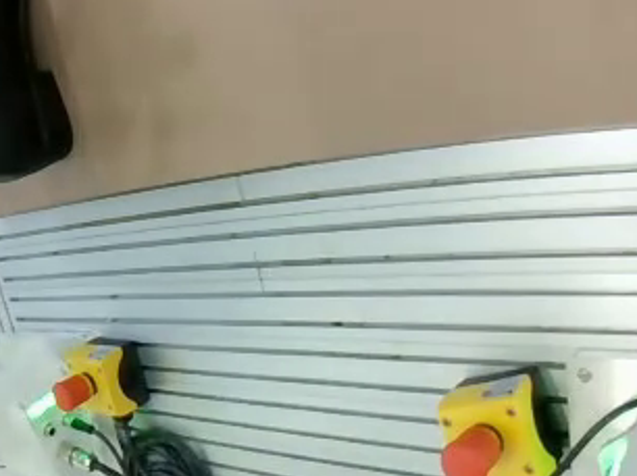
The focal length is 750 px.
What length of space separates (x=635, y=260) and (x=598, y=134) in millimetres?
93

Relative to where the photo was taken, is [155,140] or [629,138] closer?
[629,138]

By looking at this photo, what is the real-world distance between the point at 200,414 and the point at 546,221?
1.551 feet

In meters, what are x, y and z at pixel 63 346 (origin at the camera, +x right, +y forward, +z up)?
(-0.334, 0.944, -0.139)

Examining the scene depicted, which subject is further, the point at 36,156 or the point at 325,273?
the point at 325,273

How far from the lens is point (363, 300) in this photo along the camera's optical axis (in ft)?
2.175

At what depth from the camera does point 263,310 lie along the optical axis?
733 millimetres

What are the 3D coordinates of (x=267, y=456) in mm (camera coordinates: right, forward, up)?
(-53, 797, -237)

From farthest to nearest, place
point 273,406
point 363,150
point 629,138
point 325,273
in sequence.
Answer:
point 273,406 > point 325,273 > point 629,138 > point 363,150

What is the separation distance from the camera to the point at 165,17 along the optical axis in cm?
50.8

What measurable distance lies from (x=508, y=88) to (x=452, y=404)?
28.0 centimetres

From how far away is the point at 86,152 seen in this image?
59.6 cm

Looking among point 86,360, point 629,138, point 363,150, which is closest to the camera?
point 363,150

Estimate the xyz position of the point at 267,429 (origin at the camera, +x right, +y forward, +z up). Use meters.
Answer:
(-0.052, 0.783, -0.203)

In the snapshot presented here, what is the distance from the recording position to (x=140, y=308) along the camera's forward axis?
840 millimetres

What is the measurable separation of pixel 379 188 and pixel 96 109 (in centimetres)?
23.6

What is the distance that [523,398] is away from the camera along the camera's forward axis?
55.3 centimetres

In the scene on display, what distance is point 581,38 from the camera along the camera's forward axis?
0.366 meters

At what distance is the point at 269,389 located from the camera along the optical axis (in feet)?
2.502

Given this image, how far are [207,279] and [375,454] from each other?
24.4cm

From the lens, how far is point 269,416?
774 mm

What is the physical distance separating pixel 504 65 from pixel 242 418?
532mm

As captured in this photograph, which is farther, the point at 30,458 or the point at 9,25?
the point at 30,458
